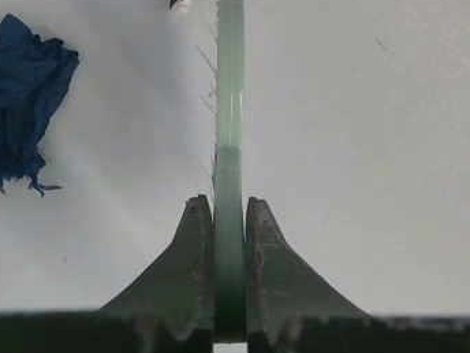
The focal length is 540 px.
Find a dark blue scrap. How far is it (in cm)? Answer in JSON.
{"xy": [18, 90], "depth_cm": 35.0}
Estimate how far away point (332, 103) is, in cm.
36.1
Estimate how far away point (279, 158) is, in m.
0.37
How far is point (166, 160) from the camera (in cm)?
36.8
